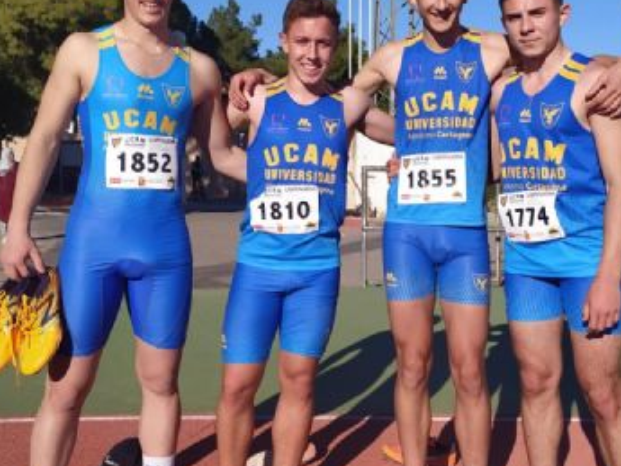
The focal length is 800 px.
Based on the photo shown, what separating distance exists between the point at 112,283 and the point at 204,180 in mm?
29058

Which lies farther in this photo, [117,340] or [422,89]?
[117,340]

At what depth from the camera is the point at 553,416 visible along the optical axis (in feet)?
10.6

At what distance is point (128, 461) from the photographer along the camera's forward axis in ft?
13.8

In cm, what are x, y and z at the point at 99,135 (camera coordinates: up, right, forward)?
(37, -79, 306)

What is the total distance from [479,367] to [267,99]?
144 centimetres

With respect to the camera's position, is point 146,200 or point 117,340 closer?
point 146,200

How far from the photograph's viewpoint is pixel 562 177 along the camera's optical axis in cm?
301

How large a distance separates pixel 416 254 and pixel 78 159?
36.4 m

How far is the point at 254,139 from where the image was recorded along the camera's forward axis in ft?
11.2

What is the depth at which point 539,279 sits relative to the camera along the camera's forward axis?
312 centimetres

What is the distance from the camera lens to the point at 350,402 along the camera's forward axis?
17.6ft

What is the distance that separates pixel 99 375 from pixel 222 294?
347 centimetres

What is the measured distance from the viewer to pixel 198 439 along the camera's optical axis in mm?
4632

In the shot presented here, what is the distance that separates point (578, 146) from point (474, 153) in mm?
460

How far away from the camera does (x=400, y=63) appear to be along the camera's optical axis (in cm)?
346

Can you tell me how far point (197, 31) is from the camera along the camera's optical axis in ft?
161

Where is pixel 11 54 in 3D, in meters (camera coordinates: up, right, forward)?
(4.23, -7.05, 19.37)

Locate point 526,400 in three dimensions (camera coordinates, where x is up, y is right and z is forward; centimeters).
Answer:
(-68, 89, 327)

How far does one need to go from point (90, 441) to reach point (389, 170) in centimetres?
237

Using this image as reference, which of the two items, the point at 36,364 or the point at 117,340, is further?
the point at 117,340
